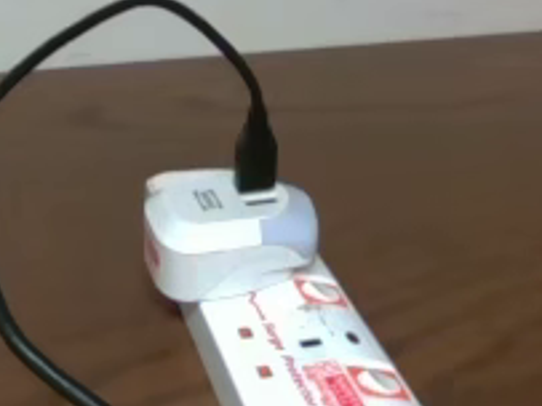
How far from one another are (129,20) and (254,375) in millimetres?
362

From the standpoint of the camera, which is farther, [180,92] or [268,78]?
[268,78]

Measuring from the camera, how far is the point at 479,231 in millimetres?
464

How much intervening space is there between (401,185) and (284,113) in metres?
0.106

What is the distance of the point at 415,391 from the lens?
1.163 feet

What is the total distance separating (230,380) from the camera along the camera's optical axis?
315 millimetres

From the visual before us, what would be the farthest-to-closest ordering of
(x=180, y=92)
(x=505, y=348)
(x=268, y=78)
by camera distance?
(x=268, y=78) > (x=180, y=92) > (x=505, y=348)

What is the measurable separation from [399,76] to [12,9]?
0.273 meters

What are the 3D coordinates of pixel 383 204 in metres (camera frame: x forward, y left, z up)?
(0.477, -0.056, -0.001)

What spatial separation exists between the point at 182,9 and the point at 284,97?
97 mm

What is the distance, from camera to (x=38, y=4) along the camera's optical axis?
57.7cm

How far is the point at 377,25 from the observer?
67.5 cm

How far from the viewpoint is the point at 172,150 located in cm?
49.9

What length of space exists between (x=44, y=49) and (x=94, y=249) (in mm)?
238

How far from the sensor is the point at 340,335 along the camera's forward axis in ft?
1.101

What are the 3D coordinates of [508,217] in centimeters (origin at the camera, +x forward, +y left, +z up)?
(47.7, -11.9, -0.8)

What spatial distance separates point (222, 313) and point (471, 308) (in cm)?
12.4

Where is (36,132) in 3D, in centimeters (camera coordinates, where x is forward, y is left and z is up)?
(50.5, 14.1, 4.3)

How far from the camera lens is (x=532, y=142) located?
554 mm

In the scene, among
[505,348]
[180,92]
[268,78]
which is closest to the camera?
[505,348]

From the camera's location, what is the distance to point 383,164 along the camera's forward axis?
51.6 cm
